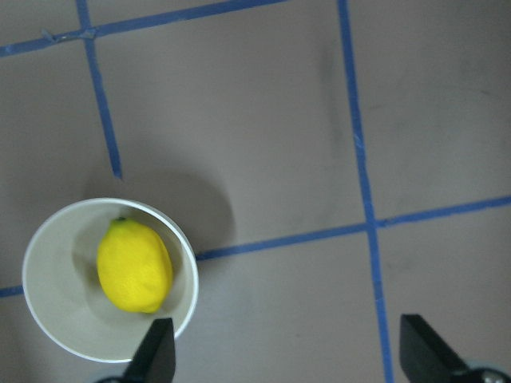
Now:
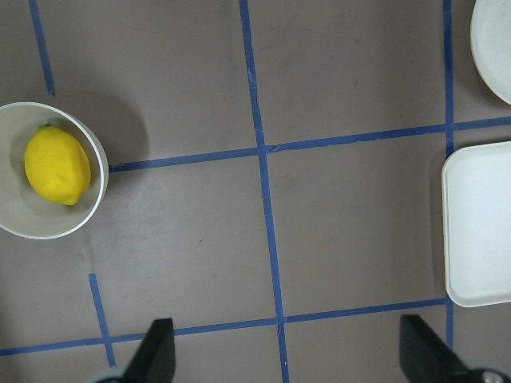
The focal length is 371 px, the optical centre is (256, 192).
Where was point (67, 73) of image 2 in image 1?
[137, 150]
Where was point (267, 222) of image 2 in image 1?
[379, 309]
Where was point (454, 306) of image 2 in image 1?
out of view
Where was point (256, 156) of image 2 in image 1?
[364, 233]
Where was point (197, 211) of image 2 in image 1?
[294, 302]
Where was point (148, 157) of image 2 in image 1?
[235, 242]
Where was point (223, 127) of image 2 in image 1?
[324, 201]
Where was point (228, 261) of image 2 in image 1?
[332, 357]
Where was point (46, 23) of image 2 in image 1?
[111, 94]
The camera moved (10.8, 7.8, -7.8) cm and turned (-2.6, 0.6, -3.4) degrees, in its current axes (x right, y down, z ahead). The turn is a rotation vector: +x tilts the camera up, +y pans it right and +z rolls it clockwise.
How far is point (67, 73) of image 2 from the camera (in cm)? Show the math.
Match in image 1: (137, 150)
Lens distortion: small
Without the rotation = (137, 150) rotated by (2.6, -0.6, 3.4) degrees = (135, 125)
Parallax in x = 135 − 67 = 68 px
Pixels from centre = 135 − 256 = -121 px
Depth = (focal length × move right − pixels from centre × move ahead) / parallax = (371 × 10.8 − (-121) × (-7.8)) / 68 = (4006.8 − 943.8) / 68 = 3063 / 68 = 45.0 cm
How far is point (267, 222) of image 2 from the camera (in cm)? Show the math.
Match in image 1: (379, 309)
Lens distortion: small
Without the rotation = (379, 309) rotated by (2.6, -0.6, 3.4) degrees = (367, 297)
Parallax in x = 367 − 267 = 100 px
Pixels from centre = 367 − 256 = 111 px
Depth = (focal length × move right − pixels from centre × move ahead) / parallax = (371 × 10.8 − 111 × (-7.8)) / 100 = (4006.8 − (-865.8)) / 100 = 4872.6 / 100 = 48.7 cm
